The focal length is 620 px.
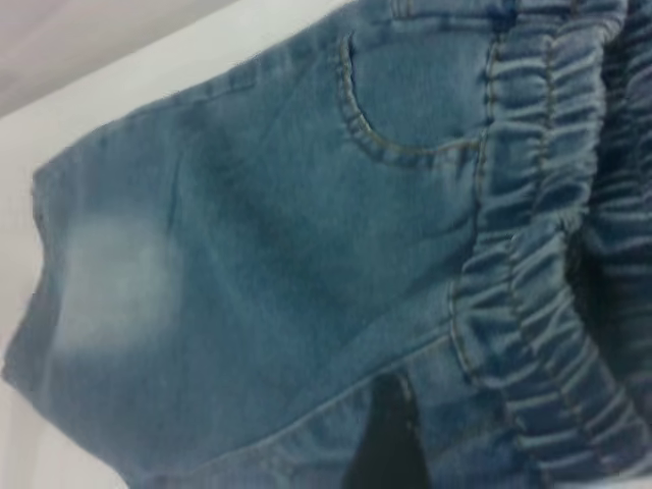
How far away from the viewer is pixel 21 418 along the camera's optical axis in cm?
55.7

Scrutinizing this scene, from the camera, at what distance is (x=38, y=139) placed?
63.7cm

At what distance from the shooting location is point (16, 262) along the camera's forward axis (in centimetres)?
62.3

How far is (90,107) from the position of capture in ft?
1.89

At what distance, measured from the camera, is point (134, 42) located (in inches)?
24.26

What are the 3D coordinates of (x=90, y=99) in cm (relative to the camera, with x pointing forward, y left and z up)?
(58.0, 21.4, 14.1)

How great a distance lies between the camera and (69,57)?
0.65 metres

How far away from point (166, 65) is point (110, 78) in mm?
75

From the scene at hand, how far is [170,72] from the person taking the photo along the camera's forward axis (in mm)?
512

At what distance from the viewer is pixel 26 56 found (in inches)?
25.90

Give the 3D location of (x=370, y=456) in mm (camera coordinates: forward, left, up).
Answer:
(92, -7, -31)

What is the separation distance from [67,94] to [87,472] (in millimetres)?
358

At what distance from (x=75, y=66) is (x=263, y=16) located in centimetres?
32.3

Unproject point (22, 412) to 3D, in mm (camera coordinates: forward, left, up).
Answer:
(557, 265, -144)

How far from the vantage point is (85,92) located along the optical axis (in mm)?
591
